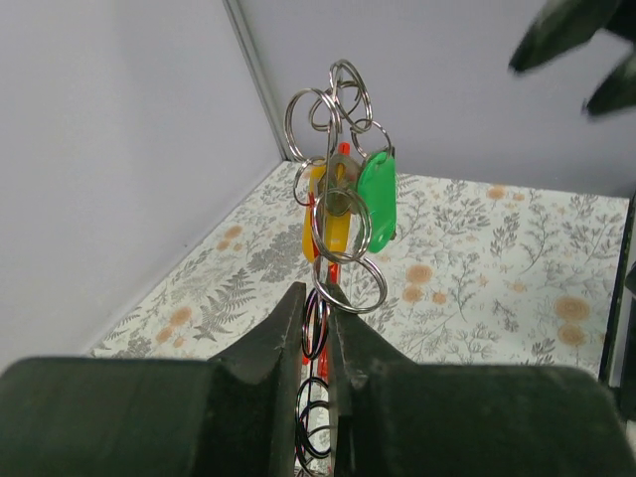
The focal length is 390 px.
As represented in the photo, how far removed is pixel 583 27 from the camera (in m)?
0.12

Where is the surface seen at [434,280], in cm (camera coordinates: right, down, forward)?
(17.1, 5.5, 57.9)

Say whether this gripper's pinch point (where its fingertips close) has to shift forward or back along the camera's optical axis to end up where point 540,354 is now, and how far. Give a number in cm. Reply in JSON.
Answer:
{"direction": "forward", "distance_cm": 30.8}

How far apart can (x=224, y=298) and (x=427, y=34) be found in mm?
566

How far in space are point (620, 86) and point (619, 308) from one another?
493 millimetres

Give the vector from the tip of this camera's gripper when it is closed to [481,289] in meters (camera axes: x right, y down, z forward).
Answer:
(0.232, 0.046, 0.395)

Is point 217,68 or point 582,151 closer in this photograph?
point 582,151

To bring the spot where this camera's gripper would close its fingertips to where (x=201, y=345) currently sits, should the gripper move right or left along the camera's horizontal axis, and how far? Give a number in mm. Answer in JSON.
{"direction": "left", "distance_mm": 185}

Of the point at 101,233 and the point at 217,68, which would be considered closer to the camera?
the point at 101,233

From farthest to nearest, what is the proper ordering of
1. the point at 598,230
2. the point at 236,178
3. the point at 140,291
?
1. the point at 236,178
2. the point at 140,291
3. the point at 598,230

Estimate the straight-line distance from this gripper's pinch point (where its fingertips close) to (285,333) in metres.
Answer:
0.06

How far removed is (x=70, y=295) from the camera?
652 millimetres

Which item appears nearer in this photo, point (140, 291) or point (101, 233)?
point (101, 233)

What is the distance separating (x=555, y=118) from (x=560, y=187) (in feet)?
0.44

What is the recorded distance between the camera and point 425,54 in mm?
663

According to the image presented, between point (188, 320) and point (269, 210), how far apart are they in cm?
29.4

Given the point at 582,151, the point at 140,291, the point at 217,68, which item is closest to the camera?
the point at 582,151

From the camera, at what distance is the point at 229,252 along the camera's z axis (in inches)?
30.23

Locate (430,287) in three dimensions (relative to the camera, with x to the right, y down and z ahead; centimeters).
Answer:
(16.3, 6.5, 57.1)

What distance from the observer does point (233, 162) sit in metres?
0.88

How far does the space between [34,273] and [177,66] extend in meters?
0.44

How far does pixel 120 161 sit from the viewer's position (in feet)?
2.22

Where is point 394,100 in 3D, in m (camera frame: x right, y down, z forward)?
(0.145, -0.280, 0.755)

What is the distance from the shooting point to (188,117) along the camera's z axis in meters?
0.77

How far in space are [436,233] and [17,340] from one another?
69.5 centimetres

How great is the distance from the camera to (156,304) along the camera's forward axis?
0.71 meters

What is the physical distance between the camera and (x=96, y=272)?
2.237 ft
